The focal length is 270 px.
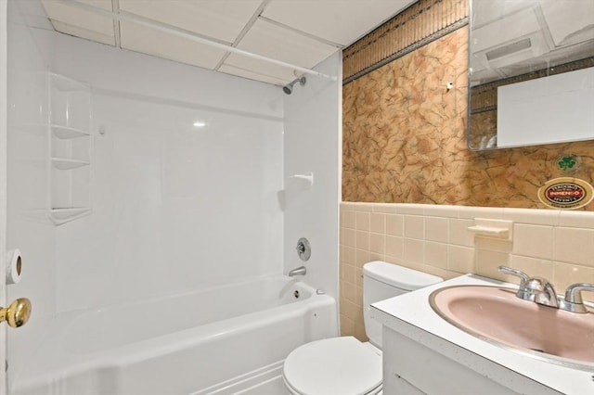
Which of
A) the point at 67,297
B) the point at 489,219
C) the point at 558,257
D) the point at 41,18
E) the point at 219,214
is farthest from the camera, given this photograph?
the point at 219,214

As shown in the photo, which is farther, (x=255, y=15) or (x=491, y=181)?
(x=255, y=15)

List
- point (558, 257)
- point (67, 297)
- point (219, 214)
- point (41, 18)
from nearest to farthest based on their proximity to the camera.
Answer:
1. point (558, 257)
2. point (41, 18)
3. point (67, 297)
4. point (219, 214)

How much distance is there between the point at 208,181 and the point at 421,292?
1.70m

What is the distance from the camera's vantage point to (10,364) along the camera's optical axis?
37.2 inches

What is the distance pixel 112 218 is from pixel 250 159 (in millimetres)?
1072

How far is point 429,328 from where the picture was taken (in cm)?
67

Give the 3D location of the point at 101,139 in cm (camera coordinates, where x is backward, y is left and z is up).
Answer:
(-174, 127, 38)

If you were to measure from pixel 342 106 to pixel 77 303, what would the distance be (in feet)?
6.88

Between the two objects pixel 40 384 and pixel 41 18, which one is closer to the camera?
pixel 40 384

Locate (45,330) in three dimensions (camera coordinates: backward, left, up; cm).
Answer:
(-138, 129, -68)

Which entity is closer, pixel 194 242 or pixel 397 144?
pixel 397 144

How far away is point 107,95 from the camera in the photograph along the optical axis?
68.7 inches

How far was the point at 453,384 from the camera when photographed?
2.02 ft

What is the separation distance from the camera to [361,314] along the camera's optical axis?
5.33ft

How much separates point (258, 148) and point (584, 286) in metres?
2.06

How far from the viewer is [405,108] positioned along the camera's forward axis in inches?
54.7

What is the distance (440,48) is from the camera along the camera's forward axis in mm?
1216

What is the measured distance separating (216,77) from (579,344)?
7.79 feet

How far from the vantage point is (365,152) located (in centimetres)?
164

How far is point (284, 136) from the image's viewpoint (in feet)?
7.93

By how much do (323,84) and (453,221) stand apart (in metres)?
1.30

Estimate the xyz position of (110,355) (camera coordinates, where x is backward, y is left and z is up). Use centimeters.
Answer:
(-112, 78, -66)
